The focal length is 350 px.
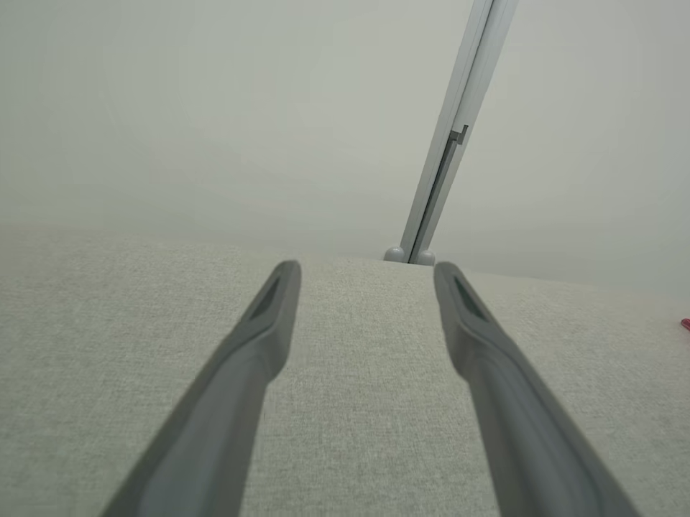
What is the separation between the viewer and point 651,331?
0.38 m

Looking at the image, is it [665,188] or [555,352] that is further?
[665,188]

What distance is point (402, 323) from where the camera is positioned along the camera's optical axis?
1.004 ft

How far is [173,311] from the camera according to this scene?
280mm

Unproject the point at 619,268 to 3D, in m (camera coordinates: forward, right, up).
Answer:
(0.789, 0.666, -0.024)

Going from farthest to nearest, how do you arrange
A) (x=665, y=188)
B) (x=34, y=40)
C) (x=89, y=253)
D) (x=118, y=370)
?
(x=665, y=188) > (x=34, y=40) > (x=89, y=253) > (x=118, y=370)

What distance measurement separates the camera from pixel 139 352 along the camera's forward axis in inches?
9.45

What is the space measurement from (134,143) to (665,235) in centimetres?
111.4

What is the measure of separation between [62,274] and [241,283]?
13.9cm

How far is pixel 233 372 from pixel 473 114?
2.117 ft

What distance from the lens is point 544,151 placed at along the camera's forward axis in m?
0.63

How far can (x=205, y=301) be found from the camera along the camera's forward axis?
0.972 ft

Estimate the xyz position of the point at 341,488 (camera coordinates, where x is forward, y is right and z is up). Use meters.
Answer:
(0.183, -0.001, -0.119)

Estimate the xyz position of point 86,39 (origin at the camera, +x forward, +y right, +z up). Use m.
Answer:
(0.517, -0.374, 0.319)

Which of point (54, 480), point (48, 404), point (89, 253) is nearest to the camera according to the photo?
point (54, 480)

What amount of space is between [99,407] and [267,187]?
0.49m

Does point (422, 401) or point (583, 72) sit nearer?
point (422, 401)

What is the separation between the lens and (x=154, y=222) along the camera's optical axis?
0.67 m

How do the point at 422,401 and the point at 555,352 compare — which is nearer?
the point at 422,401

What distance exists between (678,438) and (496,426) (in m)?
0.30

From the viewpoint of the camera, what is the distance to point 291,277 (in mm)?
99

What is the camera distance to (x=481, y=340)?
74mm

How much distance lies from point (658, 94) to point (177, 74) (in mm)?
843
